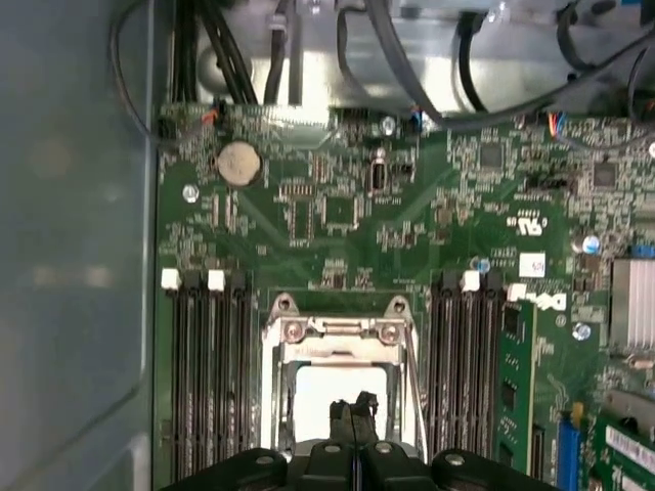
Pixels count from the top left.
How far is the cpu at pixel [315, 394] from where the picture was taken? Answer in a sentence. The depth of the cpu at pixel [315, 394] is 19.2 cm.
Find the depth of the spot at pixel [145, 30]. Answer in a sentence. The distance between the lens and the spot at pixel [145, 30] is 18.2 cm.
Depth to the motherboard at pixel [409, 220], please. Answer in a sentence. The range from the camera to the motherboard at pixel [409, 220] is 20.1 cm.
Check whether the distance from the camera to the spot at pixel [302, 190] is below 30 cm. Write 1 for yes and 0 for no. 1
